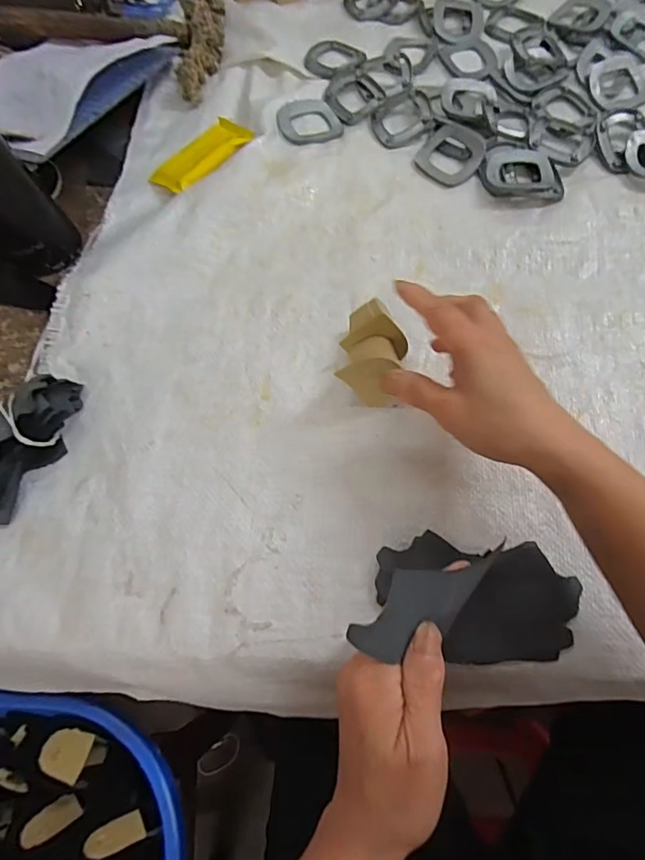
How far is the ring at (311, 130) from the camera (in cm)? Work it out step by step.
Opposite edges: (276, 125), (343, 125)
True size ≈ 6.8 cm
Apparent size = 343 − 276 = 67 px
Focal length ≈ 490 px
Depth = focal length × true size / apparent size = 490 × 6.8 / 67 = 49.7 cm
